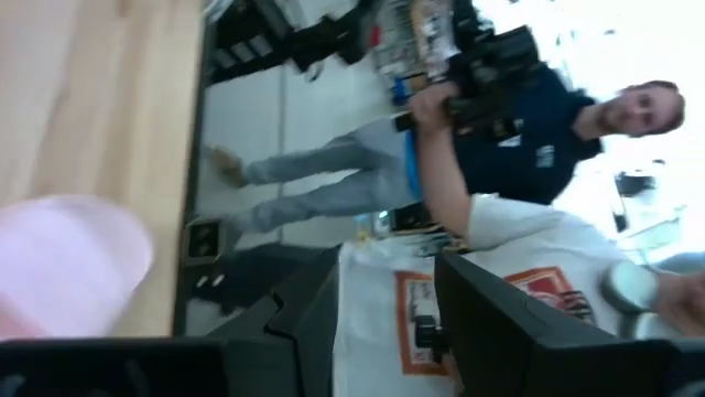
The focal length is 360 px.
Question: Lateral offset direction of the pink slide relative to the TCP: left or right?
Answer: left

